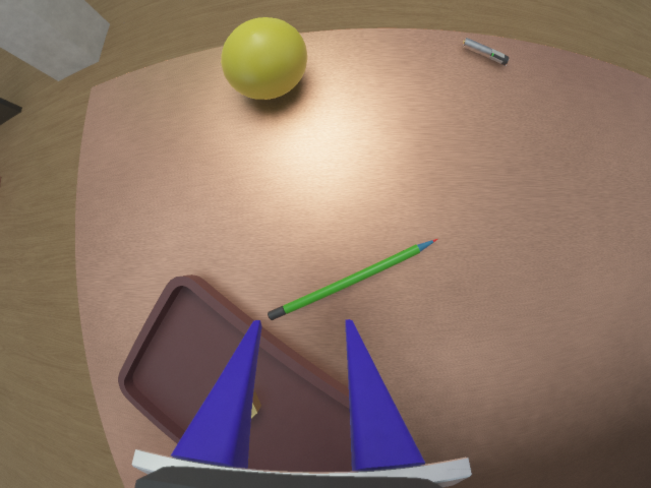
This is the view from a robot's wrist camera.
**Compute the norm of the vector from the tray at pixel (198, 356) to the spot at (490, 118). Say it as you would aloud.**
thirty-two centimetres

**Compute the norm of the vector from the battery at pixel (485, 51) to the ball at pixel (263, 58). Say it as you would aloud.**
twenty centimetres

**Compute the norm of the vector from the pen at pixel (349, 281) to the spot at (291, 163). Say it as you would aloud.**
ten centimetres

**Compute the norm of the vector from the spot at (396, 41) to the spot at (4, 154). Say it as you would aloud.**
one hundred ninety-eight centimetres

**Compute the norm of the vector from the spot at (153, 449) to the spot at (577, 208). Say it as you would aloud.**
forty-seven centimetres

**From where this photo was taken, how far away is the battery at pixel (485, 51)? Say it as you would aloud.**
twenty-two centimetres

